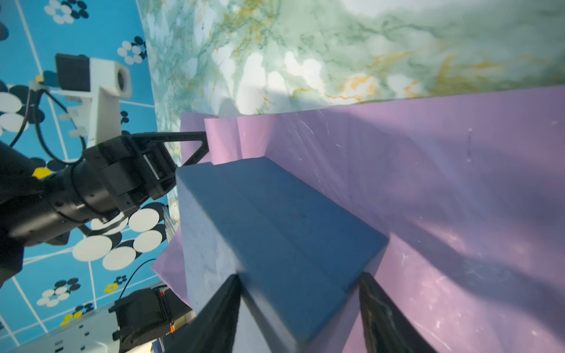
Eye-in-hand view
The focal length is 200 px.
When you look at this photo, can you tell me which of the two, the box at column 275, row 214 or the paper at column 428, row 167, is positioned farther away from the camera that took it? Answer in a sentence.
I'd go with the box.

How far does the camera sit from the point at column 350, row 17? Answer in inches. Answer in a sentence.
The point at column 350, row 17 sits about 4.2 in away.

Compared to the point at column 440, row 111, how much farther from the lens is the point at column 166, row 57? Answer in inches. Answer in a sentence.
The point at column 166, row 57 is farther by 10.3 in.

The point at column 483, row 75 or the point at column 412, row 124, which one's closer? Answer in a sentence.
The closer one is the point at column 483, row 75.

The point at column 217, row 28 vs the point at column 314, row 298: is the first one nearer the camera? (Y/N)
N

